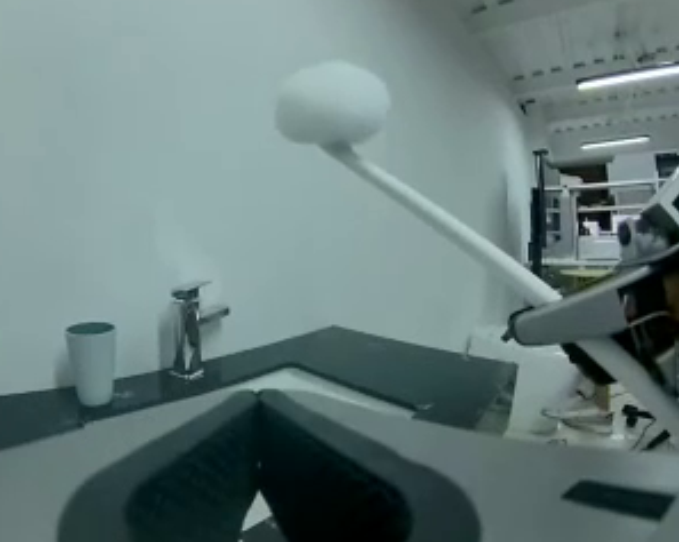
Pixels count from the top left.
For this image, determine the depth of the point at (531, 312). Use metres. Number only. 0.250
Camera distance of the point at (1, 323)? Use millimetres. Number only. 444
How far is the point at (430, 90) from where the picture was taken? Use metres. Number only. 1.791
